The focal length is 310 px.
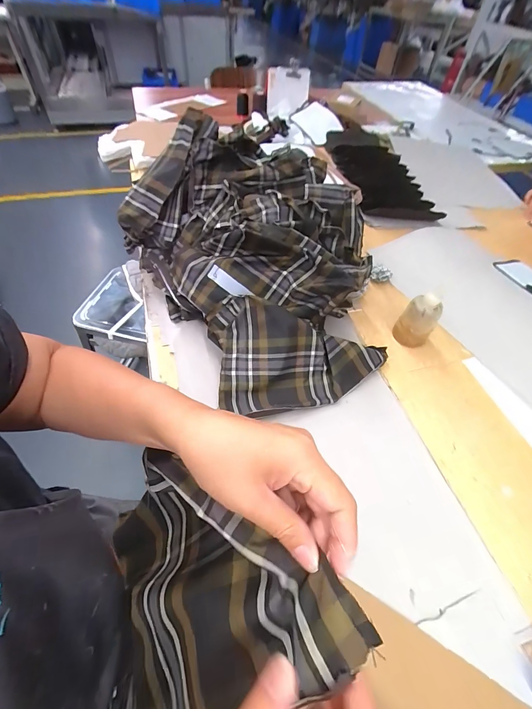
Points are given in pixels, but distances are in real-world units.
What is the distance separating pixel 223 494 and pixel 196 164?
1.858 feet

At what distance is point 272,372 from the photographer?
0.52 meters

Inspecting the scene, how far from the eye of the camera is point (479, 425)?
1.745 feet

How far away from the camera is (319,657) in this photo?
0.567 ft

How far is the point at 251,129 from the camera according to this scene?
1095mm

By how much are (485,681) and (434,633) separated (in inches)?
2.30

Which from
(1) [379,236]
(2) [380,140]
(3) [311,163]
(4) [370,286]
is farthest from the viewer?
(2) [380,140]

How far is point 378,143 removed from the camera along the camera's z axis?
116.1cm

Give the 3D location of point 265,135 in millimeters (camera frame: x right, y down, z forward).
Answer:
(-3, -778, 1118)

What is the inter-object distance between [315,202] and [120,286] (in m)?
0.68

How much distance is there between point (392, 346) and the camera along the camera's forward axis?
623mm

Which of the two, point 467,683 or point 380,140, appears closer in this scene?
point 467,683

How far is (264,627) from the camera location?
19.2cm

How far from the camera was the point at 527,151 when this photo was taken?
4.188 ft

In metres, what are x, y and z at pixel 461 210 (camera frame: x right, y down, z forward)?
(0.585, -0.430, 0.941)

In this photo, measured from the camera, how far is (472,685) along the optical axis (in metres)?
0.34

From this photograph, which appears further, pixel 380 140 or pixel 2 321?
pixel 380 140

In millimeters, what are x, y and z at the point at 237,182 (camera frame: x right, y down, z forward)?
(-51, -306, 558)

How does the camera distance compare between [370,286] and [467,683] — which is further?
[370,286]

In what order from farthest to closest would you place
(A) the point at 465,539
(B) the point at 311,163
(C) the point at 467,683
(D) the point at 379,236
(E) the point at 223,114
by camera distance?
(E) the point at 223,114 > (D) the point at 379,236 > (B) the point at 311,163 > (A) the point at 465,539 > (C) the point at 467,683

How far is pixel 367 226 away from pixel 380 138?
52.4 cm

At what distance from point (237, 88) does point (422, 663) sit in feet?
6.67

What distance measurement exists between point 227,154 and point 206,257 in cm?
18.1
